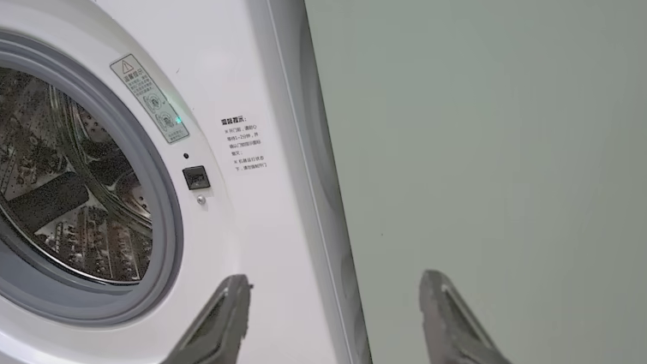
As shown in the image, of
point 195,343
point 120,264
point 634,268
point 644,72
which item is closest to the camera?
point 195,343

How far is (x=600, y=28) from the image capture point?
11.87 inches

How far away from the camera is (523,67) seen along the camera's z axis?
0.318 meters

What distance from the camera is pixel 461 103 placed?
0.334m

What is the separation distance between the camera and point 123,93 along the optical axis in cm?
38.7

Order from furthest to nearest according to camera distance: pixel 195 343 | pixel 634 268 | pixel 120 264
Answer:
pixel 120 264, pixel 634 268, pixel 195 343

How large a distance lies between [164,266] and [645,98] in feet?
1.553

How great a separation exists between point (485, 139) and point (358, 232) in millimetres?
137

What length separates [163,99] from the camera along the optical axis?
382 millimetres

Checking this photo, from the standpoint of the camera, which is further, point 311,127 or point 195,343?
point 311,127

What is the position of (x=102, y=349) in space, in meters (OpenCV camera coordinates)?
(-0.292, 0.222, 0.535)

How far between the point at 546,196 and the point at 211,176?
0.302m

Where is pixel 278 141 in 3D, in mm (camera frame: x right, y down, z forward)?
(-39, -33, 362)

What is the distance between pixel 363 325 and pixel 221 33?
0.333m

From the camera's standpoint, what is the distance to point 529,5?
30.3 centimetres

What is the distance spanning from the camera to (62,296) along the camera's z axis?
0.529 metres

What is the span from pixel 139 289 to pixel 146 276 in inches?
0.98

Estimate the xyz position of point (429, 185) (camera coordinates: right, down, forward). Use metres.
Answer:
(0.092, 0.004, 0.362)

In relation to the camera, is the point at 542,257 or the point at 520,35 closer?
the point at 520,35

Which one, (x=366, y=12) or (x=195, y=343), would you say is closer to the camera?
(x=195, y=343)

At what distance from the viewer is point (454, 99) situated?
1.094 ft

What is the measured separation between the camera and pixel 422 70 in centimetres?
32.9

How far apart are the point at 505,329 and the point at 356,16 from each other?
12.87 inches
